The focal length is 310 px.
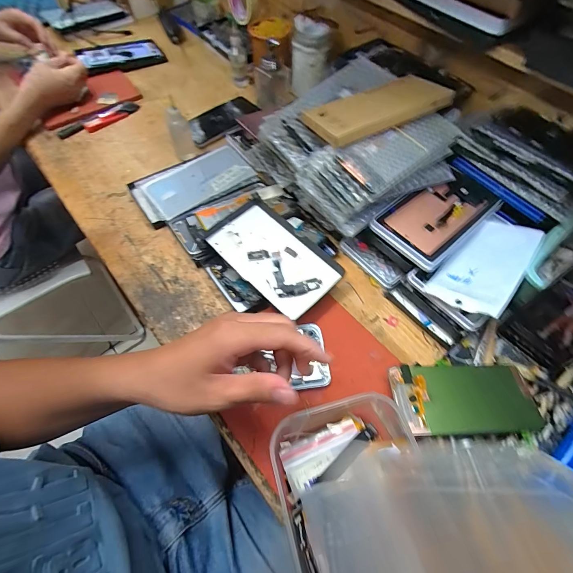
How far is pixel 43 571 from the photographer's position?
0.829 ft

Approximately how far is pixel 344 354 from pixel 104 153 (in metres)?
0.541

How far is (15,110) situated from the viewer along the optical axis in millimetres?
520

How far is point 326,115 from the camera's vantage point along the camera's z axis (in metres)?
0.395

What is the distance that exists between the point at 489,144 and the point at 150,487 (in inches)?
25.24

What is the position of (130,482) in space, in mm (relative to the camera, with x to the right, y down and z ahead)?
(-208, 261, 417)

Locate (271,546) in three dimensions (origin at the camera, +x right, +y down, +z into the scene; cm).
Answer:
(-2.1, 35.6, 43.1)

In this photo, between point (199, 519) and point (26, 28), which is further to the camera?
point (26, 28)

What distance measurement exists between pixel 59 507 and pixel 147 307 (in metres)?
0.219

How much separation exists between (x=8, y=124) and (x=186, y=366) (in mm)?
568

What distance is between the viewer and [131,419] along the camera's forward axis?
1.616 ft

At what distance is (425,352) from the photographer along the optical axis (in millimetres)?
399

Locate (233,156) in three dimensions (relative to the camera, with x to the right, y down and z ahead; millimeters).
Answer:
(-89, -222, 530)

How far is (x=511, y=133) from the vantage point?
1.302 feet

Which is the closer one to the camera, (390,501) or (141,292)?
(390,501)

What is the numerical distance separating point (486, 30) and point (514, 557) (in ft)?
1.827

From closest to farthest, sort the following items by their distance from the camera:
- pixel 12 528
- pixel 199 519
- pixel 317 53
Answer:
pixel 12 528 < pixel 199 519 < pixel 317 53

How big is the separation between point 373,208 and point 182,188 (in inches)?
11.58

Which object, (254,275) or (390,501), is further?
(254,275)

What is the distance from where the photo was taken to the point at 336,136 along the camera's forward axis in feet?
1.186

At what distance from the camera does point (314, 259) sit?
43.0 cm

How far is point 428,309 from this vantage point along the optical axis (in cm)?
41.1

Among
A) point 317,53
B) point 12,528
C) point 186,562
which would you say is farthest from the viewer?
point 317,53
